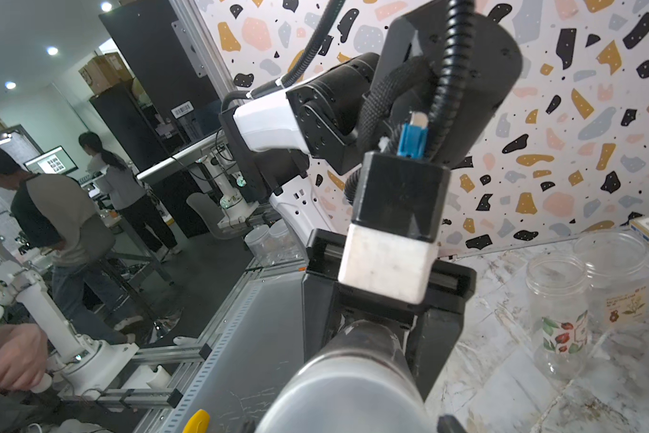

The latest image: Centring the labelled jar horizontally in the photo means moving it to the left.
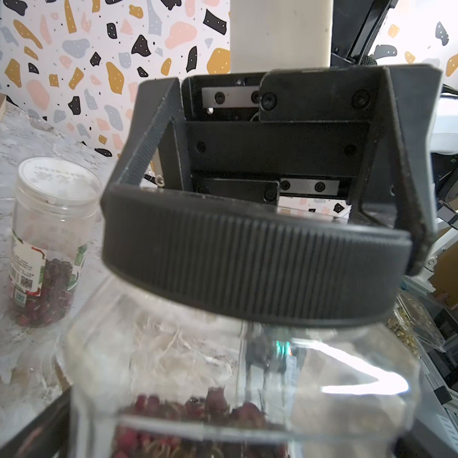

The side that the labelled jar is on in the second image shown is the left.
